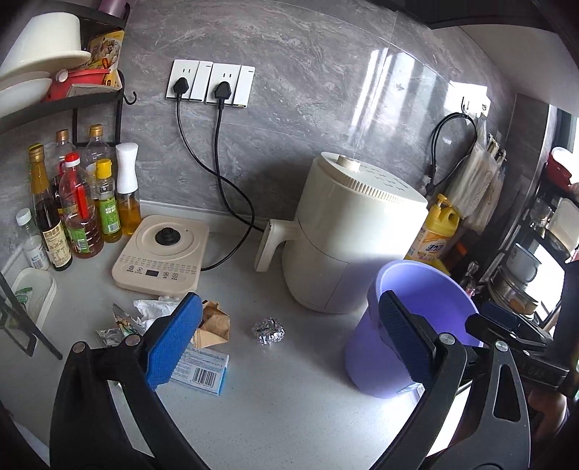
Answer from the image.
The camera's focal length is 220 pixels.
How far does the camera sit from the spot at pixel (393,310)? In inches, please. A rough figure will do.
4 in
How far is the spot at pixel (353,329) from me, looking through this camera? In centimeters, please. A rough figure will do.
39 cm
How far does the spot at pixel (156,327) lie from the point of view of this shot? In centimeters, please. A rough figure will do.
7 cm
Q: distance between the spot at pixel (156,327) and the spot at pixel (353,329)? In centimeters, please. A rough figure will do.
39 cm
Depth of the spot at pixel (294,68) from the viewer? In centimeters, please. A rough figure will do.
36 cm
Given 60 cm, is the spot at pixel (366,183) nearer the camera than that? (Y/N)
Y
